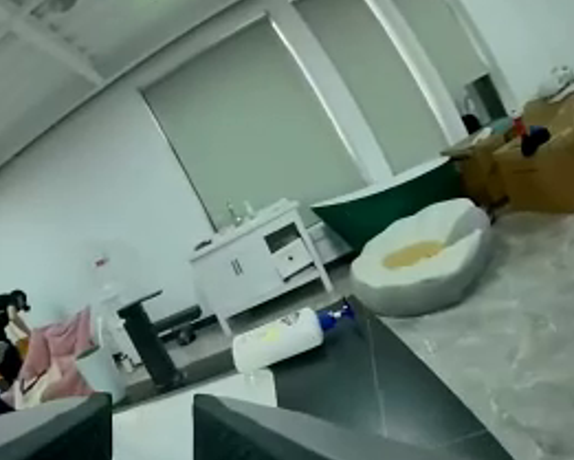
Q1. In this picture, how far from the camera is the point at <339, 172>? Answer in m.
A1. ~3.446 m

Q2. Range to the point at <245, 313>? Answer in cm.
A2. ~316.7 cm

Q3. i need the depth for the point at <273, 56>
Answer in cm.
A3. ~327.4 cm

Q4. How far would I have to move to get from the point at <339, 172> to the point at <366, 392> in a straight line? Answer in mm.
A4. ~3157 mm

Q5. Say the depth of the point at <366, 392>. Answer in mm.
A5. ~408 mm

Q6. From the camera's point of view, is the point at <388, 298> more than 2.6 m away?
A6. No

